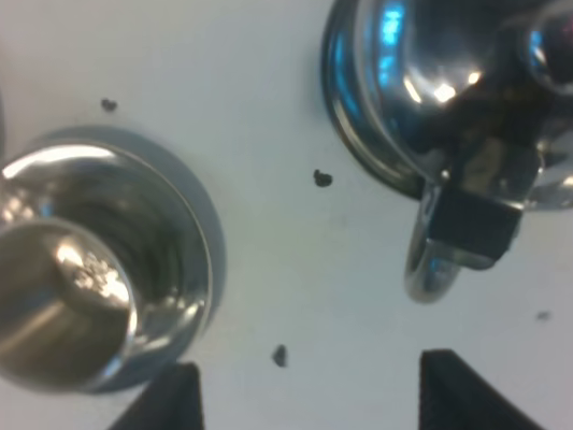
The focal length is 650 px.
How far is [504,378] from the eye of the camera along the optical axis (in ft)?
0.83

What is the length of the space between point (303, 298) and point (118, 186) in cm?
8.1

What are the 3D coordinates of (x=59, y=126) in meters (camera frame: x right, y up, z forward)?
(-0.083, 0.033, 0.242)

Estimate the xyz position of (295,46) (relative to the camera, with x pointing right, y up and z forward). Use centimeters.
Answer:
(0.3, 6.0, 23.4)

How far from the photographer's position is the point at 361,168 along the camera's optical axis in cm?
24.1

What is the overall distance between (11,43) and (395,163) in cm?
14.5

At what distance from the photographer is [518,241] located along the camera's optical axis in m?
0.24

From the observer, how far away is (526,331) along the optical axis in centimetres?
24.9

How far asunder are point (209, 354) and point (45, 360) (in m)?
0.06

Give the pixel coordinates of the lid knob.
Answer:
(572, 43)

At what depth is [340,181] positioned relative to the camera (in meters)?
0.24

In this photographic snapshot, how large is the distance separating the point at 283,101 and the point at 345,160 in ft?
0.10

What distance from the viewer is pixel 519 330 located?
0.818 feet

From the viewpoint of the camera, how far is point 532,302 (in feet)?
0.81

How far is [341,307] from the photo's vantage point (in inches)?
9.86
